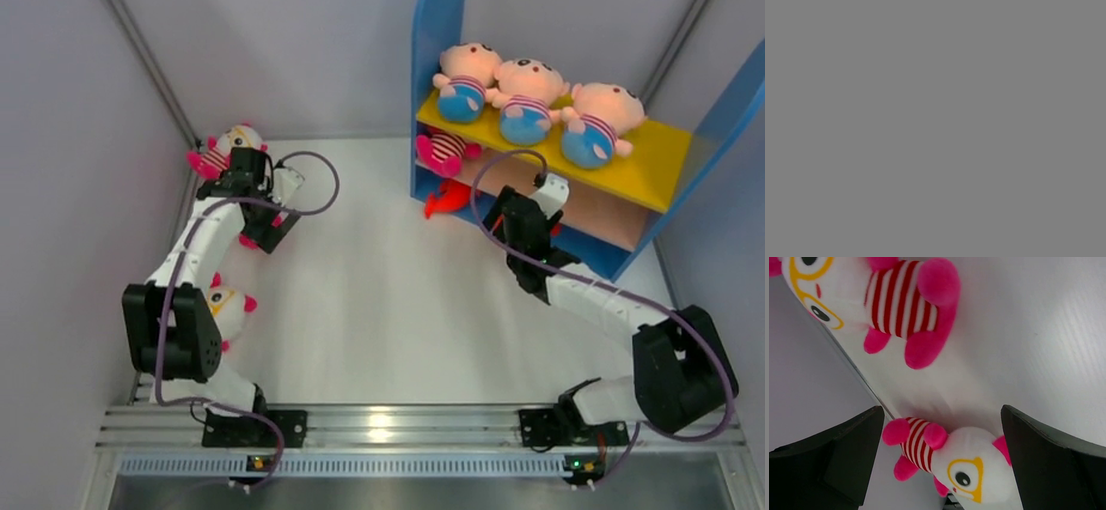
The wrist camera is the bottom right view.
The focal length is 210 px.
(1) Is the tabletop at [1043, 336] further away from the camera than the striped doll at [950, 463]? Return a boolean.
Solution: false
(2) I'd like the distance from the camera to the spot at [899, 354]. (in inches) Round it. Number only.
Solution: 12
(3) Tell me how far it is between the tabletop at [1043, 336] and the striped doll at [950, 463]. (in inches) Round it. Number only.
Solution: 7
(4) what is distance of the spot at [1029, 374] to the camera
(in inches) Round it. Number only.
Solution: 10
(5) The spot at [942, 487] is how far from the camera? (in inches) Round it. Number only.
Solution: 12
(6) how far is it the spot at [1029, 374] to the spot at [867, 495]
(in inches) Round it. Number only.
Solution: 13
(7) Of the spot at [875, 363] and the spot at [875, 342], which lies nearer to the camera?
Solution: spot at [875, 342]
